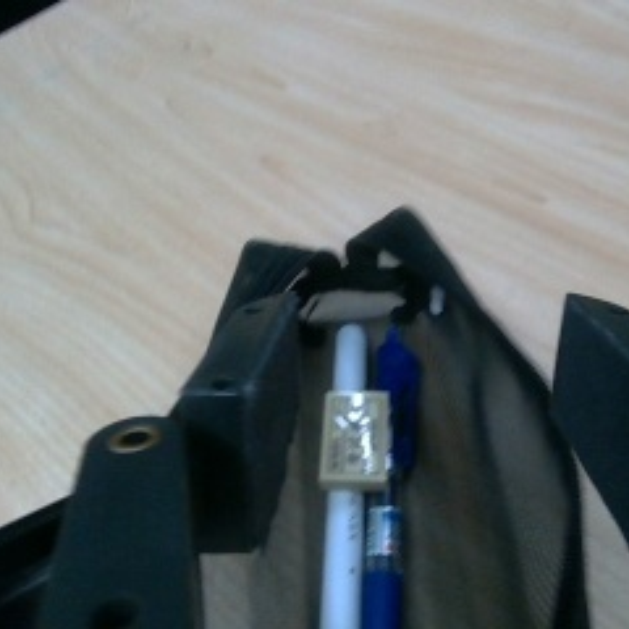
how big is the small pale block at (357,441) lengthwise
35 mm.
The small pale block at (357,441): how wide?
24 mm.
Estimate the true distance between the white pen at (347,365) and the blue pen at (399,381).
21 mm.
